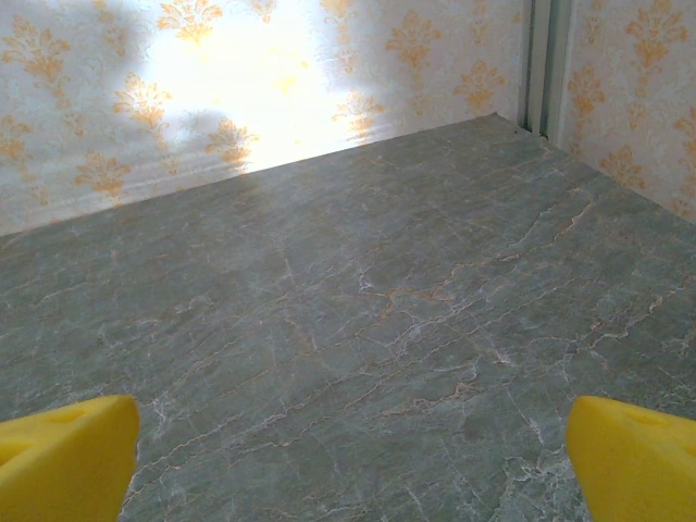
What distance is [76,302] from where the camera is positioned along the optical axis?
1.082ft

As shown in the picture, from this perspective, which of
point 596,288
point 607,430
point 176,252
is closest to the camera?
point 607,430

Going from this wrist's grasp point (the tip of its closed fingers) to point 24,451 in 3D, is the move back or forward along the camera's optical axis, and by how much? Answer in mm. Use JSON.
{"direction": "back", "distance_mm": 26}

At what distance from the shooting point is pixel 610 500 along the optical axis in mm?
79

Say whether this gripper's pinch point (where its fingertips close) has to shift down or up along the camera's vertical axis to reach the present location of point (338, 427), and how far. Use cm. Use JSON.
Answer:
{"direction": "down", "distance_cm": 4.8}

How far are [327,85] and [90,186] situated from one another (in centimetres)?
28.1

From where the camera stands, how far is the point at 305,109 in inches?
18.18

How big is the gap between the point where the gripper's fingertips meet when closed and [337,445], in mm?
118

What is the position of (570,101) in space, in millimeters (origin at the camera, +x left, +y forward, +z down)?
(-235, 455, -168)

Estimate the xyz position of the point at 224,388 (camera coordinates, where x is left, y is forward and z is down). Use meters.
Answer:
(0.072, 0.238, 0.074)

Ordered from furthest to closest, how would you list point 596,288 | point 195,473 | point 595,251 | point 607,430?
1. point 595,251
2. point 596,288
3. point 195,473
4. point 607,430

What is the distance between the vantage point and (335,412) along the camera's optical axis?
0.21 meters

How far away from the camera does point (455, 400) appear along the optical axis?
20.7cm

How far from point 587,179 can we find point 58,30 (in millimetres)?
486

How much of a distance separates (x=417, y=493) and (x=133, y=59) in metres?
0.44

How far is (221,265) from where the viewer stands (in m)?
0.34

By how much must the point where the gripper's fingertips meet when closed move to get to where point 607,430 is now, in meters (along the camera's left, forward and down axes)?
(-0.048, -0.014, -0.002)

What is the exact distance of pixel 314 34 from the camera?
0.42 metres

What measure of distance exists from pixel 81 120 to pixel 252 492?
411mm

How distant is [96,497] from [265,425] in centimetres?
14.0

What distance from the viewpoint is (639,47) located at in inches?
13.87

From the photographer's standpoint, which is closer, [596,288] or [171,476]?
[171,476]

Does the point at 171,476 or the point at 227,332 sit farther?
the point at 227,332

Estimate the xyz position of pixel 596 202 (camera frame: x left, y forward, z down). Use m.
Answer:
(-0.186, 0.322, -0.042)

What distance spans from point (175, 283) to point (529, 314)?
0.25m

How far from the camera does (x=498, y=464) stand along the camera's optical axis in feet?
0.59

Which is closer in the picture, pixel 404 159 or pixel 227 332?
pixel 227 332
